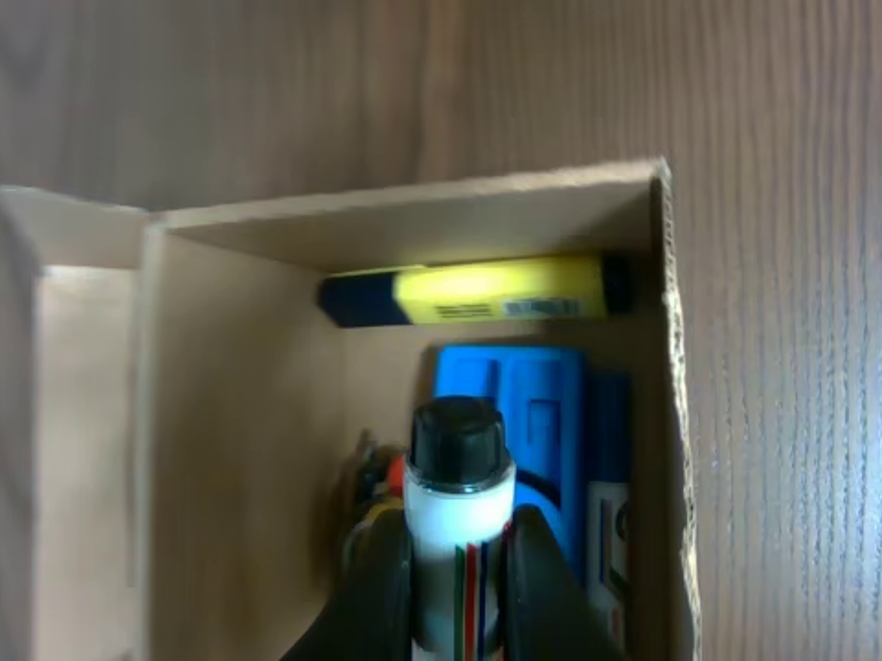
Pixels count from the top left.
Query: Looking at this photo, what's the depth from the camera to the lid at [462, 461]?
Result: Approx. 77 millimeters
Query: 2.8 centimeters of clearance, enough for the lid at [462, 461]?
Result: Yes
